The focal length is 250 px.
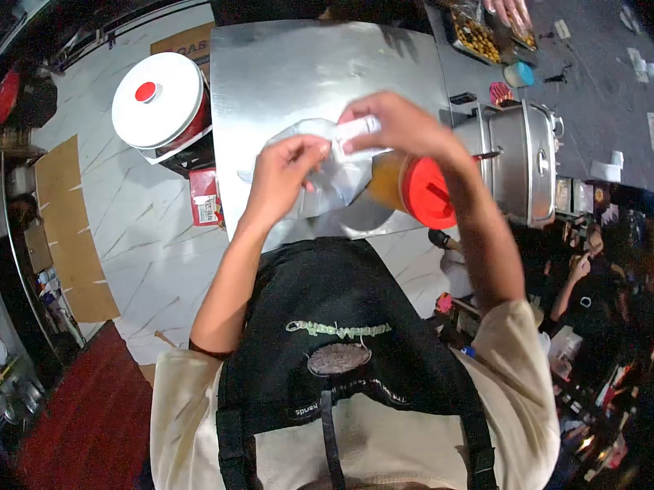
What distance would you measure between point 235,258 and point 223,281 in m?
0.04

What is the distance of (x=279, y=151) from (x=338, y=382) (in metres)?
0.27

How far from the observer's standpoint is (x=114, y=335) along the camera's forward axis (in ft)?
3.93

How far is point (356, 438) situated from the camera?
0.434 feet

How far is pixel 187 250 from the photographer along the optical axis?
1297 millimetres

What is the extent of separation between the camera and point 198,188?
3.254 feet

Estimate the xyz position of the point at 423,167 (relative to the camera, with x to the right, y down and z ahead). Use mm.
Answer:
(170, -134, 403)

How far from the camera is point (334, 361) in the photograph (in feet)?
0.67

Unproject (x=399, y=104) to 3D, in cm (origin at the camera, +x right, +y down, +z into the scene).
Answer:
(8.4, -16.0, 24.6)

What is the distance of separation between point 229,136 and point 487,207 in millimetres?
554

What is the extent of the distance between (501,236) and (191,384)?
421 mm

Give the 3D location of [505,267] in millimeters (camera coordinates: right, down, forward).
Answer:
(228, 30, 262)

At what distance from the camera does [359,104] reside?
27.1cm

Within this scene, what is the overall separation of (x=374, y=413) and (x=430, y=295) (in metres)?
1.90

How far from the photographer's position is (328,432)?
13.4 centimetres

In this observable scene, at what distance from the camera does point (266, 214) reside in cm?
30.6

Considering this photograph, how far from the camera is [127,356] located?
1220mm
